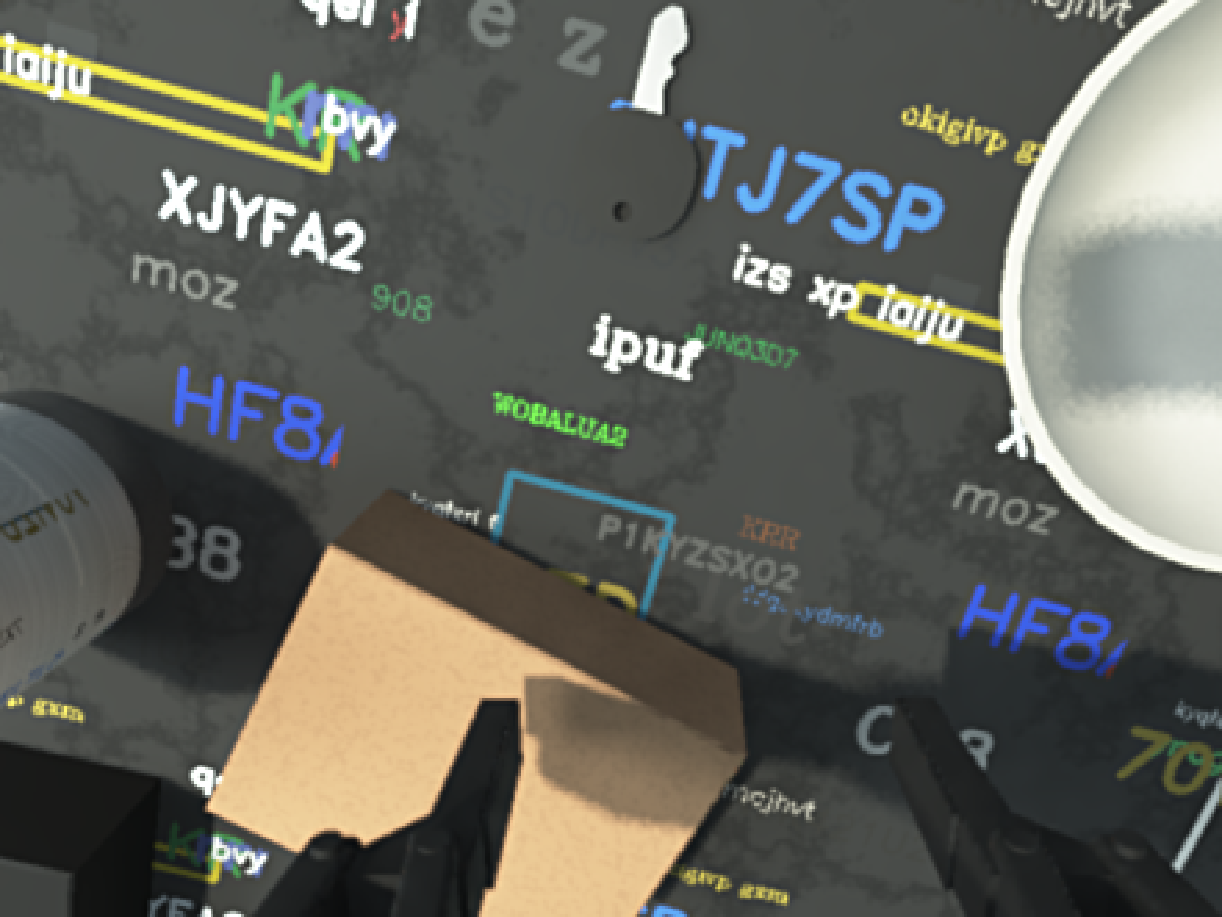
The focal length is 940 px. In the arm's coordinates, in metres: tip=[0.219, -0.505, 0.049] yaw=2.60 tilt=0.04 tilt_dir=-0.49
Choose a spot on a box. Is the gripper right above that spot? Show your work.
Box: at (414, 691)
Spot straight below the gripper: (701, 615)
Gap right in the picture ≈ -0.059 m
Gap up in the picture ≈ -0.001 m
Picture right, in the arm's axes = (cos(yaw), sin(yaw)) = (cos(2.60), sin(2.60)) = (-0.857, 0.516)
Picture up, in the arm's axes = (-sin(yaw), cos(yaw)) = (-0.516, -0.857)
Move = gap right × picture right + gap up × picture up = -0.059 × (-0.857, 0.516) + (-0.001) × (-0.516, -0.857) = (0.051, -0.030) m
Target = tip + move = (0.219, -0.505) + (0.051, -0.030) = (0.270, -0.535) m
Length of the move = √(0.051² + (-0.030)²) = 0.059 m
Lined up (within 0.02 m)? 0.059 ≥ 0.02, so no
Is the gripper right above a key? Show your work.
Key: at (638, 150)
Spot straight below the gripper: (701, 615)
Gap right in the picture ≈ -0.014 m
Gap up in the picture ≈ 0.103 m
Picture right, in the arm's axes = (cos(yaw), sin(yaw)) = (cos(2.60), sin(2.60)) = (-0.857, 0.516)
Picture up, in the arm's axes = (-sin(yaw), cos(yaw)) = (-0.516, -0.857)
Move = gap right × picture right + gap up × picture up = -0.014 × (-0.857, 0.516) + 0.103 × (-0.516, -0.857) = (-0.041, -0.095) m
Target = tip + move = (0.219, -0.505) + (-0.041, -0.095) = (0.178, -0.600) m
Length of the move = √((-0.041)² + (-0.095)²) = 0.103 m
Lined up (within 0.02 m)? 0.103 ≥ 0.02, so no
